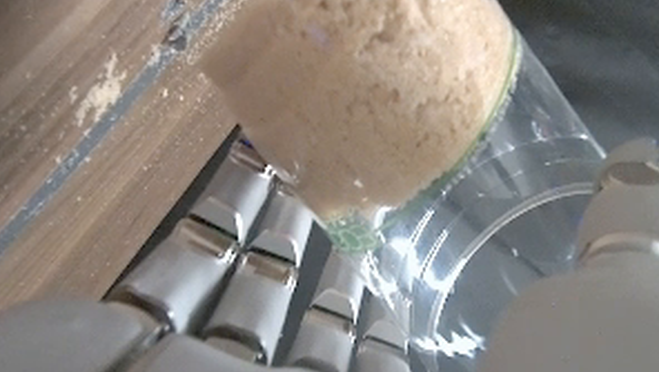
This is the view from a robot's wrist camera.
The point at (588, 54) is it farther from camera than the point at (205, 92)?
Yes.

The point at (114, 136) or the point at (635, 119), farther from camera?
The point at (635, 119).

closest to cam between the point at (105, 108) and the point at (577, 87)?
The point at (105, 108).

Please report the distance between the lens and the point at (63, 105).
Roughly 21.9 cm.

